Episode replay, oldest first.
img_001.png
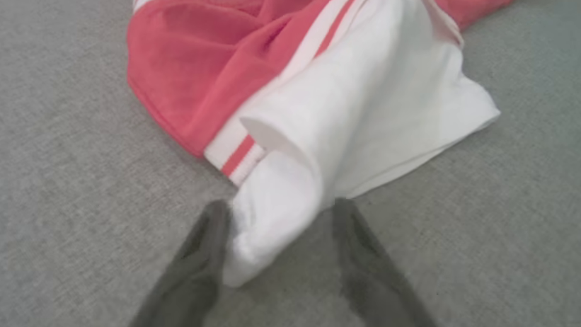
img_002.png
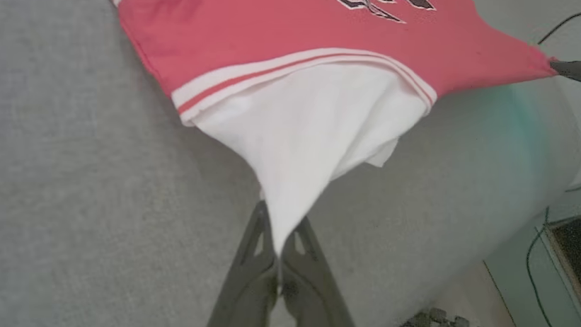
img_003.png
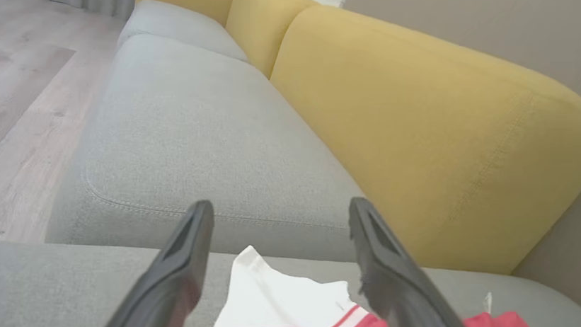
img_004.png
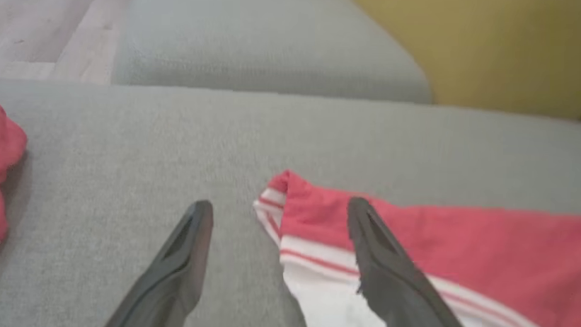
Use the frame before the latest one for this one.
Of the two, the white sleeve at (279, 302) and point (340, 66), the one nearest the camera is the white sleeve at (279, 302).
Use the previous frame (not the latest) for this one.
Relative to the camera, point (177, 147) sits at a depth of 22.6 inches.
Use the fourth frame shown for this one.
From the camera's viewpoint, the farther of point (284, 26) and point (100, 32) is point (100, 32).
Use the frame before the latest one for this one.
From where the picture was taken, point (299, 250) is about 21.9 inches away.
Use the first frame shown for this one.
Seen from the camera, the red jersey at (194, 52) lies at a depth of 5.0 inches.
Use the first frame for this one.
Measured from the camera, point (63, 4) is 7.1 inches away.
